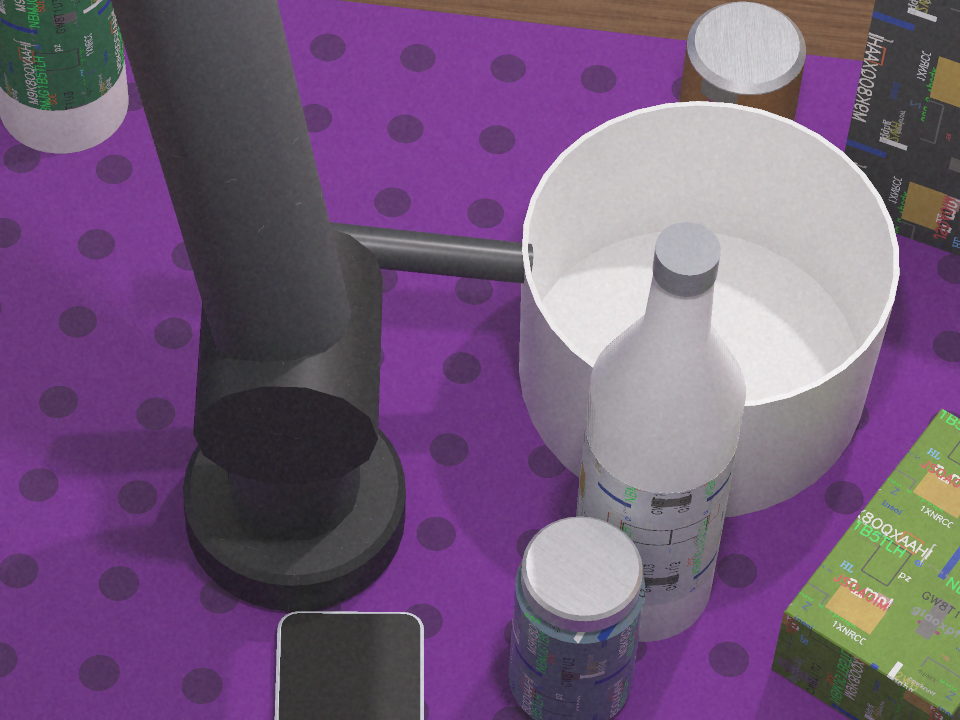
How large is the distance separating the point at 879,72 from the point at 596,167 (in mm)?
162

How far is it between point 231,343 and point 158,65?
8.35 inches

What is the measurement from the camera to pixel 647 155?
1760 mm

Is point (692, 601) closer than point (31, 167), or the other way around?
point (692, 601)

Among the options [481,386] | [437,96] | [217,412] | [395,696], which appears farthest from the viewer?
[437,96]

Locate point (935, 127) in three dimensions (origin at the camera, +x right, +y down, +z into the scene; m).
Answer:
(0.250, -0.128, 1.742)

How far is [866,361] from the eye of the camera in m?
1.664

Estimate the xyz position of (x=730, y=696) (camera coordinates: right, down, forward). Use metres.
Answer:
(0.131, 0.176, 1.659)

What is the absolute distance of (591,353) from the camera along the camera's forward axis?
5.815ft

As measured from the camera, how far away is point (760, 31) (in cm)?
175.3

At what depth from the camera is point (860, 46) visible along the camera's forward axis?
3135 mm

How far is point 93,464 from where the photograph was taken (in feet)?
5.665

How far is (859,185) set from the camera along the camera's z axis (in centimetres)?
171.3

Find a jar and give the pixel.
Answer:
(576, 621)

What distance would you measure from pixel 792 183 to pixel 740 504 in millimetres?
186

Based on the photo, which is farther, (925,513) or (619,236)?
(619,236)

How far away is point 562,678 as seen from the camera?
1594 mm

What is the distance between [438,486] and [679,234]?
322 mm
